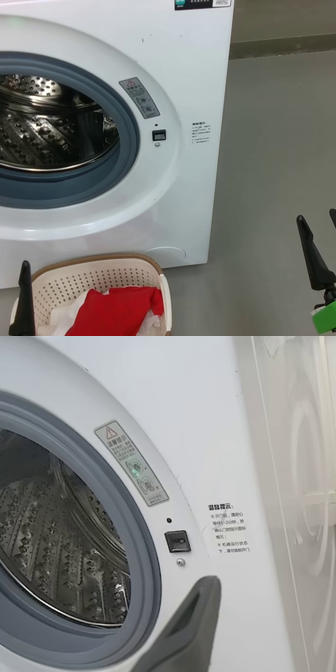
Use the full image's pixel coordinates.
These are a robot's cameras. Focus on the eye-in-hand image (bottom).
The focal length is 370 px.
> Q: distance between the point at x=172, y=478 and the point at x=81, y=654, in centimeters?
roughly 29.1 cm
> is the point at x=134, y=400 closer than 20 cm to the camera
no
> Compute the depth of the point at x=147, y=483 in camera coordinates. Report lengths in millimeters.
roughly 379 mm
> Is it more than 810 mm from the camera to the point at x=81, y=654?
no
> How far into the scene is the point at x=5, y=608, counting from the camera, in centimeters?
roughly 60.2 cm
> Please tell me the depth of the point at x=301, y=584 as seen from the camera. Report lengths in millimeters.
roughly 403 mm
